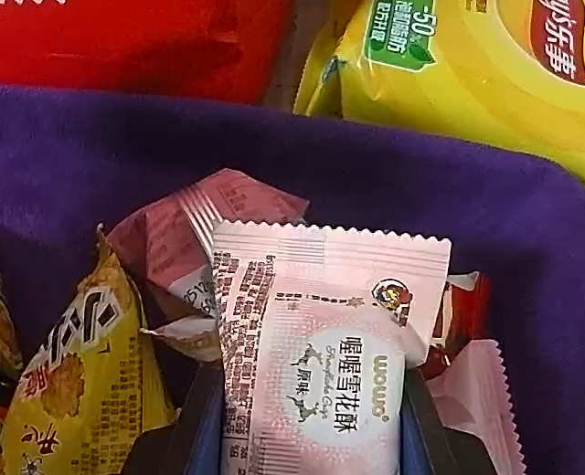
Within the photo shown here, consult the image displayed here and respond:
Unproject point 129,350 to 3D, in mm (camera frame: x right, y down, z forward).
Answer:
(-42, 29, 139)

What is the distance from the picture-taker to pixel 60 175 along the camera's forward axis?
0.231 metres

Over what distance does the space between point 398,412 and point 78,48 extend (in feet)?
0.606

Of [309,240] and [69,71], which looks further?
[69,71]

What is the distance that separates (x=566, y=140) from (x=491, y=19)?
0.201 feet

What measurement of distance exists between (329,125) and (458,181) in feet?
0.170

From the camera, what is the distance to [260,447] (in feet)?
0.337

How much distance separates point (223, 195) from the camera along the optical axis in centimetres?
16.7

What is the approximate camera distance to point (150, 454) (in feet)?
0.288

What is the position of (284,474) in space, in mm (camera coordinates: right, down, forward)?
(-2, 45, 101)

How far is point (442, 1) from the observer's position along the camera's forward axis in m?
0.221

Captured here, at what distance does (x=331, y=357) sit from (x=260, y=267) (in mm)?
29

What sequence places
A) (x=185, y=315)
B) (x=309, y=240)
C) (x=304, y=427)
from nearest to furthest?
(x=304, y=427), (x=309, y=240), (x=185, y=315)

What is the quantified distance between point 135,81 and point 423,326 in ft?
0.520

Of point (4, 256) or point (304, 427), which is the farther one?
point (4, 256)

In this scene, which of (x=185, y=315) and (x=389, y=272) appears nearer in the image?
(x=389, y=272)

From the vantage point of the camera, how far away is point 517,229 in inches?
7.56

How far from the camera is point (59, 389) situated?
0.446 feet

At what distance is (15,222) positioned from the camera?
0.223 m

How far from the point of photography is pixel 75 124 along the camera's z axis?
0.732 feet

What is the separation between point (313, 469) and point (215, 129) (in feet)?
0.476

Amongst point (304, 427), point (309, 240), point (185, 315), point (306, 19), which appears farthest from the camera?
point (306, 19)

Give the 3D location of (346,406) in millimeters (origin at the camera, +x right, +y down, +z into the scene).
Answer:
(10, 32, 103)
